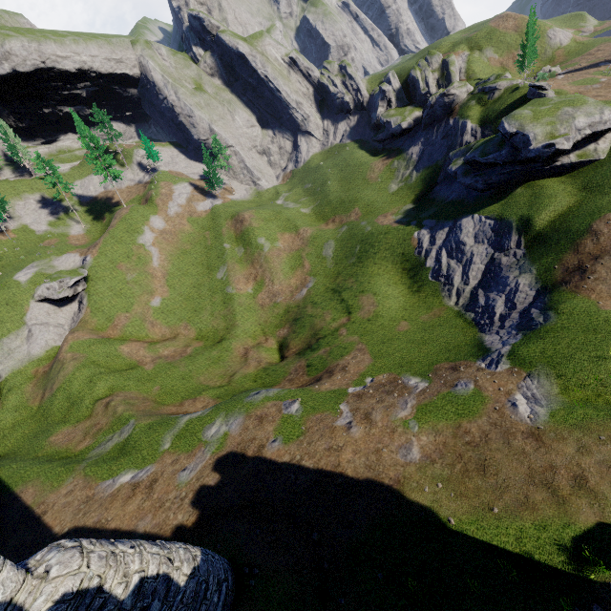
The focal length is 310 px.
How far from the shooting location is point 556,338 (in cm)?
2291

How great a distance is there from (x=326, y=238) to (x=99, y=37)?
2693 inches

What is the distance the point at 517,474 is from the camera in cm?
1642

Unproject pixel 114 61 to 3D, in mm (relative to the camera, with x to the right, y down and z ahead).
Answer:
(-41471, -52847, 66188)

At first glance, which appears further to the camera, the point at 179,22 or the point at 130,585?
the point at 179,22

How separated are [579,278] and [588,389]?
11.4 meters

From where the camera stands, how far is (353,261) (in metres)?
47.2

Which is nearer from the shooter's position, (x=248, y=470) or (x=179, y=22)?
(x=248, y=470)

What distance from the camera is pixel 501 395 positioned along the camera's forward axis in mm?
21000

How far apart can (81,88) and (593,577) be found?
97.7 metres

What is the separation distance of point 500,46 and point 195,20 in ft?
218

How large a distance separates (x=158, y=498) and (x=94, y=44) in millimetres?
88228

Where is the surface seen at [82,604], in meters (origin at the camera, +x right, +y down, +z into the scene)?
(-6.42, 8.62, 8.80)

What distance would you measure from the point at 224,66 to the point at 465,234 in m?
72.1

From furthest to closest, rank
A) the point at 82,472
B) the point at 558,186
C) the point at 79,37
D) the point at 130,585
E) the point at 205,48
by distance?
the point at 205,48, the point at 79,37, the point at 558,186, the point at 82,472, the point at 130,585

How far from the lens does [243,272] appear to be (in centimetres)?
5266

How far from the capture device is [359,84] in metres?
67.9

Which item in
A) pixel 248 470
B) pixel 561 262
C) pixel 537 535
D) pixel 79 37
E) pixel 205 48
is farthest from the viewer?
pixel 205 48

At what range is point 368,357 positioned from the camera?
3184cm

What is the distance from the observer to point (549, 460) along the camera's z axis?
54.0ft

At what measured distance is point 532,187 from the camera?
3494cm

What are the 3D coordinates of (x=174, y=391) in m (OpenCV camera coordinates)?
(-15.23, 10.02, 35.44)

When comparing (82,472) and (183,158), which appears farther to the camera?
(183,158)
